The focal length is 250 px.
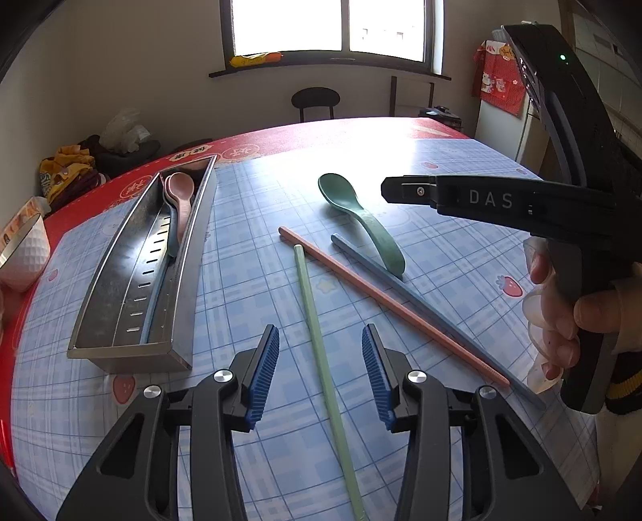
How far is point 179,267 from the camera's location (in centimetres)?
14.4

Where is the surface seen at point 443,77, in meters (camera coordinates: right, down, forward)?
(0.864, -1.309, 1.171)

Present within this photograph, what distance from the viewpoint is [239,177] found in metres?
0.323

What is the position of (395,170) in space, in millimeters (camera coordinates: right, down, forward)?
(109, -137, 324)

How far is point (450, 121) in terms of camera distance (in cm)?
102.9

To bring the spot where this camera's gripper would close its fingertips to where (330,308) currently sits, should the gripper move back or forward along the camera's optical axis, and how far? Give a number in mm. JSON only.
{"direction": "forward", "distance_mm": 37}

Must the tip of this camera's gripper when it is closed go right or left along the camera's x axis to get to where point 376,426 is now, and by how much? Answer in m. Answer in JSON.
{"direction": "right", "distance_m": 0.031}

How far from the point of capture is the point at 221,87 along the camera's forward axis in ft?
2.897

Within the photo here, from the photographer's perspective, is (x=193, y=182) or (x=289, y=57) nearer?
(x=193, y=182)

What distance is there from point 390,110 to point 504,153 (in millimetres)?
891

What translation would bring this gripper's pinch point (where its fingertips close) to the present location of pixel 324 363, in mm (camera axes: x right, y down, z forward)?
(4, 22, 9)

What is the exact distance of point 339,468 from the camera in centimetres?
9.5

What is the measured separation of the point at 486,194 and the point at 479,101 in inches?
87.76

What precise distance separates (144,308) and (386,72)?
160.0 centimetres

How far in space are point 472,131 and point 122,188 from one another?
229.9 cm

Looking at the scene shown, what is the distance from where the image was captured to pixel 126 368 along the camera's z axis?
0.391 ft

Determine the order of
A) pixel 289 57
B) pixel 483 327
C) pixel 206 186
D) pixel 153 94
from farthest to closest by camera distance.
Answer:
1. pixel 289 57
2. pixel 153 94
3. pixel 206 186
4. pixel 483 327

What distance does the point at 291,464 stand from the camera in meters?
0.097

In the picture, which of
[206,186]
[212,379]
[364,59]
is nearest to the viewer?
[212,379]

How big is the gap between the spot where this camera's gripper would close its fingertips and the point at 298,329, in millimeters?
30

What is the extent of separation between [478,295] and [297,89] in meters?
1.291

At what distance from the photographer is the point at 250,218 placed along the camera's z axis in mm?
247

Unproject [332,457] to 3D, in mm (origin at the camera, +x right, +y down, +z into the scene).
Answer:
(7, 98, 100)

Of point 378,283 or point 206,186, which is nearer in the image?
point 378,283

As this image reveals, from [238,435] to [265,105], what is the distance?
130.9 centimetres

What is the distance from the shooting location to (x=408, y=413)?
0.063 meters

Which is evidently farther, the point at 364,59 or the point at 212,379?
the point at 364,59
